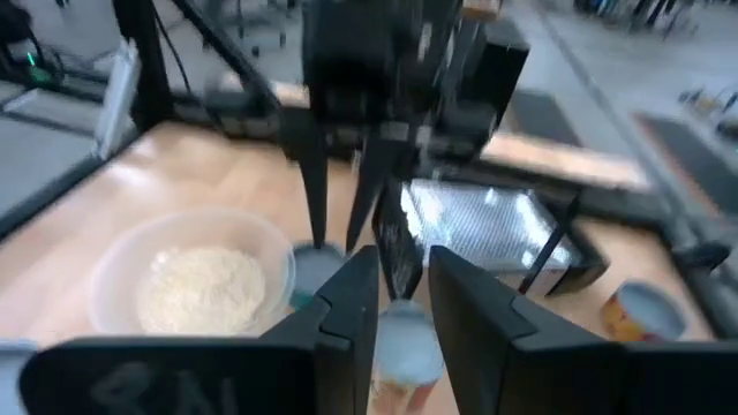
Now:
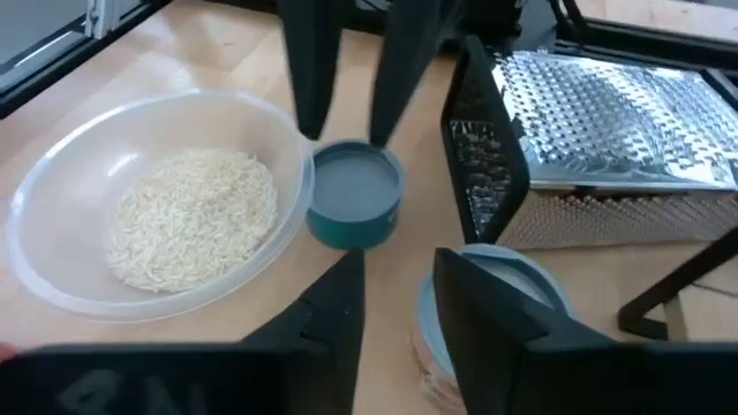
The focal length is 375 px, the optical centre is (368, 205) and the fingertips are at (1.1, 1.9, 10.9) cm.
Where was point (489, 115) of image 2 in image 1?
[396, 219]
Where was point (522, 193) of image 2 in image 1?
[420, 270]
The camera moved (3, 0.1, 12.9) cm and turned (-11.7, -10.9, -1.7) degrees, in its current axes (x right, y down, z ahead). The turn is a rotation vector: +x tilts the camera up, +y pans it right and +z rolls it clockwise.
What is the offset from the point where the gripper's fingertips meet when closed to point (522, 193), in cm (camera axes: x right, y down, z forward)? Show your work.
Same point in image 1: (420, 270)
Lens distortion: small
Corrected for the turn = (420, 270) rotated by (11.7, 10.9, 1.7) degrees = (494, 196)
Parallax in x = 494 - 522 = -28 px
Pixels from centre = 494 - 368 = 126 px
Depth = (focal length * move right - pixels from centre * move ahead) / parallax = (375 * 3 - 126 * 12.9) / (-28) = (1125 - 1625.4) / (-28) = -500.4 / (-28) = 17.9 cm
Right of the camera = (x - centre x) * depth / focal length = (522 - 368) * 17.9 / 375 = 7.4 cm
Down from the camera = (y - centre y) * depth / focal length = (193 - 205) * 17.9 / 375 = -0.6 cm
From the fingertips = (right, down, depth) - fingertips = (7.4, -0.6, 17.9) - (1.1, 1.9, 10.9) = (6.3, -2.5, 7.0) cm
If I closed now, would that point be between the fingertips? no
